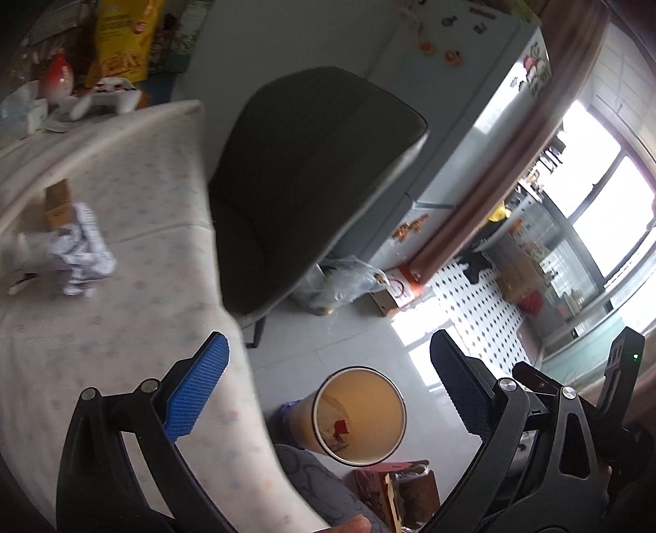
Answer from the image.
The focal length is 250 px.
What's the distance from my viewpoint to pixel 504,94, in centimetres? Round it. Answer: 53 centimetres
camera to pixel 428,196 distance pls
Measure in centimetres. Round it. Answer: 87 centimetres
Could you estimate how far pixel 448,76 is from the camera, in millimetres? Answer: 604 millimetres
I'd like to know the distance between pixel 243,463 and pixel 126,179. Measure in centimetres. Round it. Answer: 30 centimetres
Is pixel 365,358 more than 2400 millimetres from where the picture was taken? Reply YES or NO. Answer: NO
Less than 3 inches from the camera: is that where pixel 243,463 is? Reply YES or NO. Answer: NO
